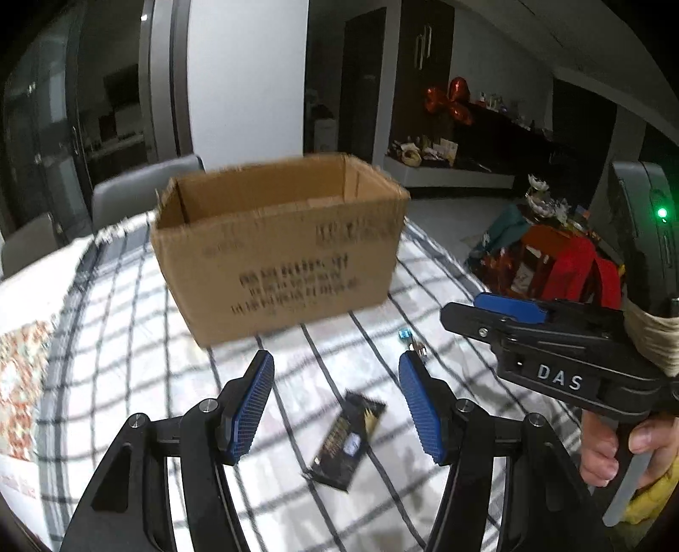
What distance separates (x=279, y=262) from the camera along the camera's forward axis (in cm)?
22.2

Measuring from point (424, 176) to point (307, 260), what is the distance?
233.6 cm

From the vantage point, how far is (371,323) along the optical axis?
0.31 meters

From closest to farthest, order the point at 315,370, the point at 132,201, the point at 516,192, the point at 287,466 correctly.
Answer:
the point at 287,466
the point at 315,370
the point at 132,201
the point at 516,192

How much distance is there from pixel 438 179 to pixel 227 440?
8.722 feet

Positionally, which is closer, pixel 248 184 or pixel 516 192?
pixel 248 184

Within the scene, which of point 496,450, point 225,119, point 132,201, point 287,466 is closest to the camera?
point 496,450

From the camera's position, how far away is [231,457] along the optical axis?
0.206ft

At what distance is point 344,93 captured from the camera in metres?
2.68

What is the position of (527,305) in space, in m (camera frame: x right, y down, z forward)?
(0.131, 0.012, 0.144)

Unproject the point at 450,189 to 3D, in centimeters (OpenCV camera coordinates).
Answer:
(127.4, -111.3, 258.1)

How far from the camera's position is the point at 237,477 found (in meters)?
0.17

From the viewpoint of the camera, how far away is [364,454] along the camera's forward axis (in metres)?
0.20

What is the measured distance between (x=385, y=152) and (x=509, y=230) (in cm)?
225.9

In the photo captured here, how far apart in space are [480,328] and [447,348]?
16.8cm

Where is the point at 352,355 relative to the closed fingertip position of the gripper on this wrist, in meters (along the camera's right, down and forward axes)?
(0.017, 0.037, 0.144)

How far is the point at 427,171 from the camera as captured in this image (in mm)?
2140

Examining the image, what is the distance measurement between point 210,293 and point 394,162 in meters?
2.39

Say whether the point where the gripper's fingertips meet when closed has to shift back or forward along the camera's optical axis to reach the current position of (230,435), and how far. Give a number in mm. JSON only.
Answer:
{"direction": "back", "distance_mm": 63}

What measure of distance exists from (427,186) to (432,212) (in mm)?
400

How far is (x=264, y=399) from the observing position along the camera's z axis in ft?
0.33

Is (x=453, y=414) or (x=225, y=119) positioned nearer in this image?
(x=453, y=414)

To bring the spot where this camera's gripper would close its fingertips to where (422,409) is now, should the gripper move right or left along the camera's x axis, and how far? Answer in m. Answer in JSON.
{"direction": "right", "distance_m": 0.032}

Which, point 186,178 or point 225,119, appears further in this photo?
point 225,119

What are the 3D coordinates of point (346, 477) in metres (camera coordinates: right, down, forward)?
(0.008, 0.154, 0.173)

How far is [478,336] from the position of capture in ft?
0.43

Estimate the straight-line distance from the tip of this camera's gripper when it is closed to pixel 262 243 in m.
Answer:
0.12
